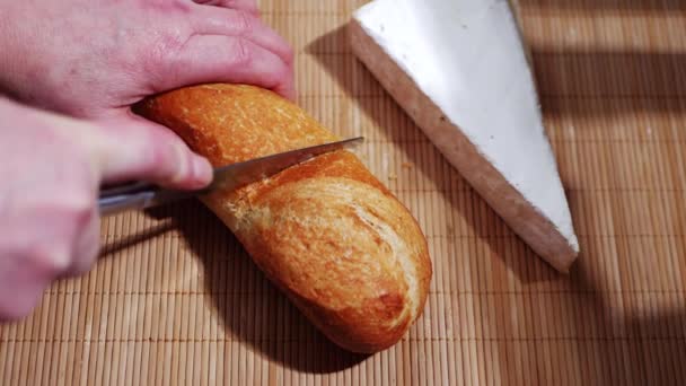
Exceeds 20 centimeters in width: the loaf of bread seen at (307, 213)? no
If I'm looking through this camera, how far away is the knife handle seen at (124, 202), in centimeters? 40.0 centimeters
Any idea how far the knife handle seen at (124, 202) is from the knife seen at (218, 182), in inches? 2.5 inches
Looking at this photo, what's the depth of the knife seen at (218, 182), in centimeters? 45.1 centimeters
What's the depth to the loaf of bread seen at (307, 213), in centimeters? 45.0 centimeters
